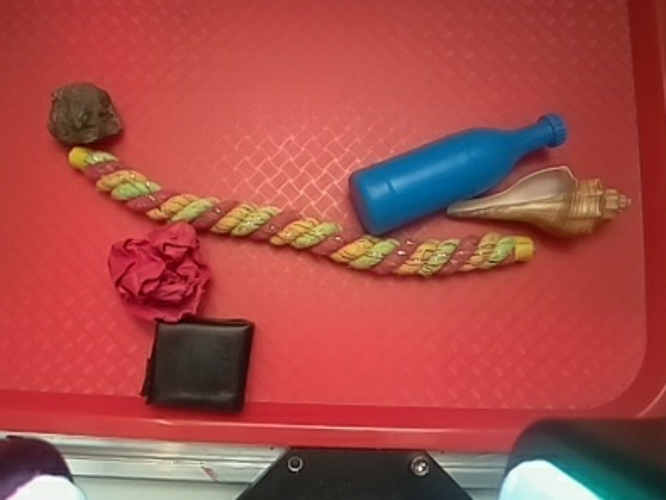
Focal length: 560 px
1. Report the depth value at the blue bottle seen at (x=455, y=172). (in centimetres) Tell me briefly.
The range from the camera to the blue bottle seen at (x=455, y=172) is 28.5cm.
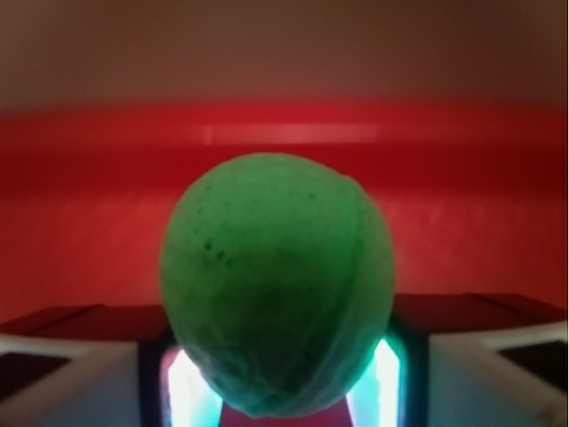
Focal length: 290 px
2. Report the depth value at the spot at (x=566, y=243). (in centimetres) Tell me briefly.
The range from the camera to the spot at (x=566, y=243) is 8.2cm.
